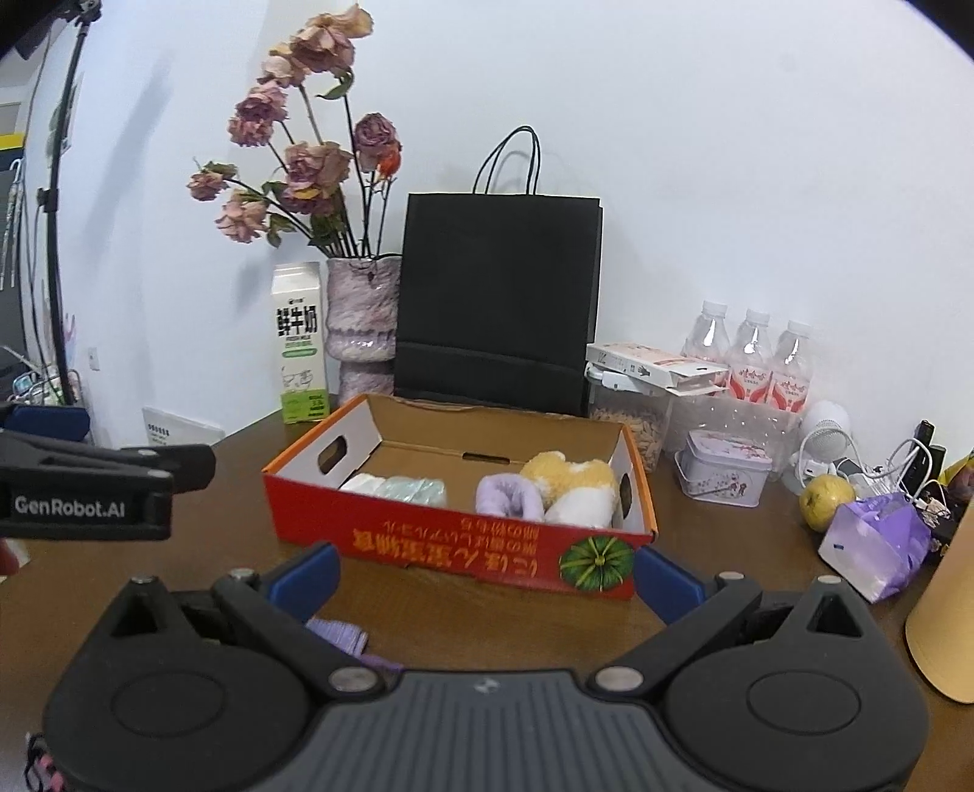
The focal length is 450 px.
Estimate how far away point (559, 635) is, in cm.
30.8
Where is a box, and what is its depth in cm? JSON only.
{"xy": [296, 287], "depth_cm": 56.4}
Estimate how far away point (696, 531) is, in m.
0.44
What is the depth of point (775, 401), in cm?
50.3
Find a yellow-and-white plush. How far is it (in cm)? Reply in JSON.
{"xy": [579, 493], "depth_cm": 40.3}
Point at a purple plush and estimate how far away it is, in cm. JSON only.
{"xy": [505, 493], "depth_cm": 39.1}
